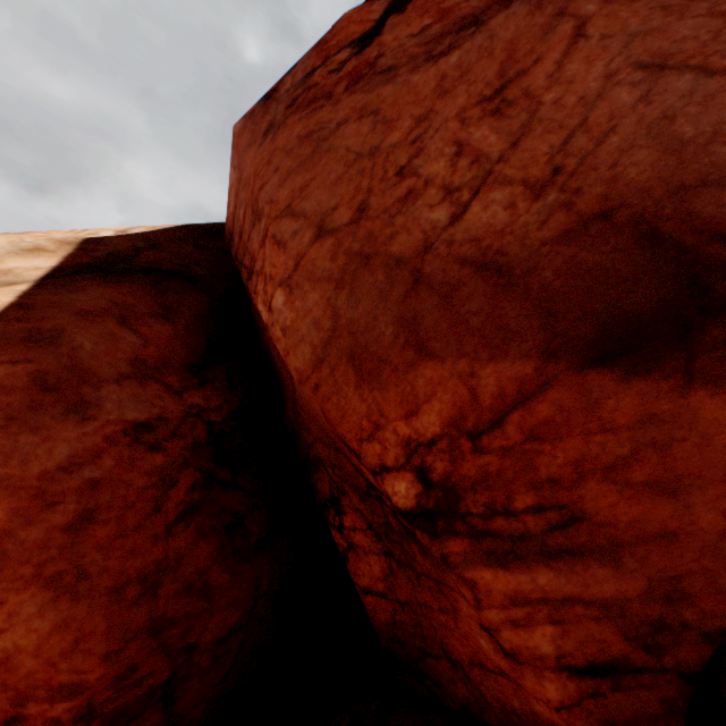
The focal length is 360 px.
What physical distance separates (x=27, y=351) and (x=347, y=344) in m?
4.10

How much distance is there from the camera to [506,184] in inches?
142

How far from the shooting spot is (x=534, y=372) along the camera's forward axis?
126 inches

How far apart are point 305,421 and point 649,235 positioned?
5.18m

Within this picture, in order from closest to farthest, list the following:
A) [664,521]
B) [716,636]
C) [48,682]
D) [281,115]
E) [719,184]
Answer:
[719,184]
[664,521]
[716,636]
[48,682]
[281,115]

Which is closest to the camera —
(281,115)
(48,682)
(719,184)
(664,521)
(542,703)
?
(719,184)

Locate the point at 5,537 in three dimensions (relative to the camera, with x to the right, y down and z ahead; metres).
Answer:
(-4.06, 1.97, 4.12)

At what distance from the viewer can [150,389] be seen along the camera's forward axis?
5180mm

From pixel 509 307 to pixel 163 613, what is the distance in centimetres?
566

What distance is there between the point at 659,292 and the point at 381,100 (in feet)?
13.4

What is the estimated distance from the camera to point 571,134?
3371 mm

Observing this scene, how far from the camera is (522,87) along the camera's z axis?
3.86m

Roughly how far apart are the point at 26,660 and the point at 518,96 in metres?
8.12

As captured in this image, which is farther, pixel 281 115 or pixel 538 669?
pixel 281 115

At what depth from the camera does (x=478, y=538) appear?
362cm

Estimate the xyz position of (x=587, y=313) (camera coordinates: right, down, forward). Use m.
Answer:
(1.89, -0.42, 3.06)

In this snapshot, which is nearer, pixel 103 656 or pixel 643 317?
pixel 643 317

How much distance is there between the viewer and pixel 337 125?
5.00 meters

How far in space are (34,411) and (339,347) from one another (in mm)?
3850

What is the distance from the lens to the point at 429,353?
12.3ft

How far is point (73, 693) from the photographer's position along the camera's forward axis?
409cm

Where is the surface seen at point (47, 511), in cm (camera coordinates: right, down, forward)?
(-372, 174, 428)

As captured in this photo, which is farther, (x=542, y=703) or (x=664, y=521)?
(x=542, y=703)
